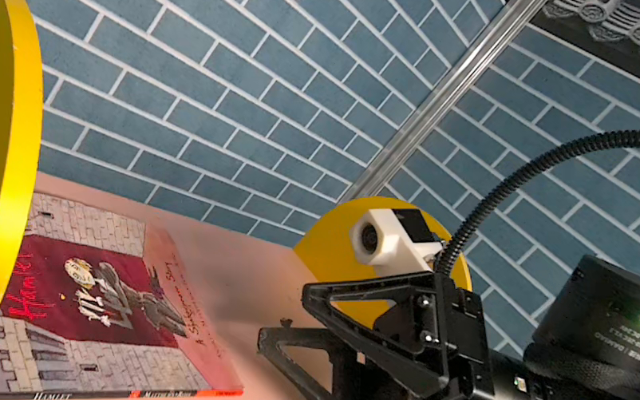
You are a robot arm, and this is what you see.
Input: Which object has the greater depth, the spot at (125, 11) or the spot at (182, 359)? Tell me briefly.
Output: That would be the spot at (125, 11).
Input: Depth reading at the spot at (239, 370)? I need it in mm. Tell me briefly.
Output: The camera is 366 millimetres from the spot at (239, 370).
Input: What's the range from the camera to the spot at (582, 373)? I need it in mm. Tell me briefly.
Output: 350 millimetres or so.
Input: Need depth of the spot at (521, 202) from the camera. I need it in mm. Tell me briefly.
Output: Around 963 millimetres.
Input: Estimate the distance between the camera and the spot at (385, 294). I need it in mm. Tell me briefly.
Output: Approximately 332 millimetres.
